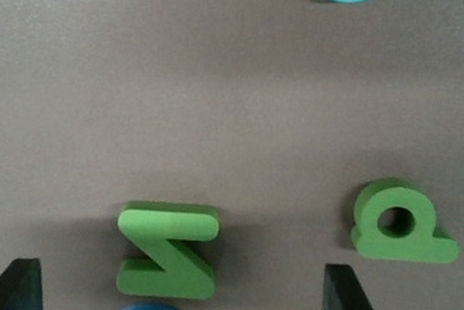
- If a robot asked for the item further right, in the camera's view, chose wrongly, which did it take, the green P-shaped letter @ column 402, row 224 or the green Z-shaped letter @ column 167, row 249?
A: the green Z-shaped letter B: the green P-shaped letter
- A
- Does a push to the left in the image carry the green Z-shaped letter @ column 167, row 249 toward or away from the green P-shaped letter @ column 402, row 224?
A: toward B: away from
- B
